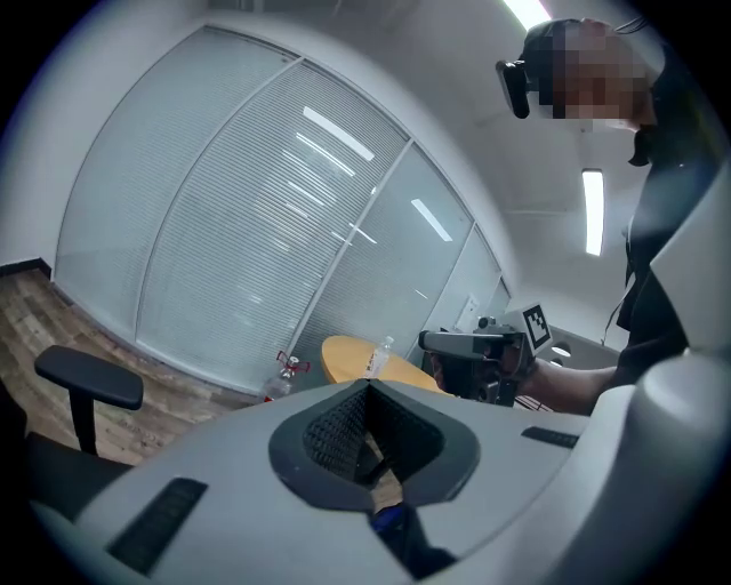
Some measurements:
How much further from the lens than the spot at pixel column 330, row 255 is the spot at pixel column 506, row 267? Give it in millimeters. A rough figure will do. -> approx. 998 millimetres
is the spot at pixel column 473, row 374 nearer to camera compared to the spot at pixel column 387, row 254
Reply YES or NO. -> YES
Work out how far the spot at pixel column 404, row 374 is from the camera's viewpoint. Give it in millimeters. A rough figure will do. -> approx. 1020 millimetres
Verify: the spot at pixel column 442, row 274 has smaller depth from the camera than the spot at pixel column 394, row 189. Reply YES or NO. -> NO
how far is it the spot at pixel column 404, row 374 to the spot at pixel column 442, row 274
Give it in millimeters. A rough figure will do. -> approx. 1023 millimetres
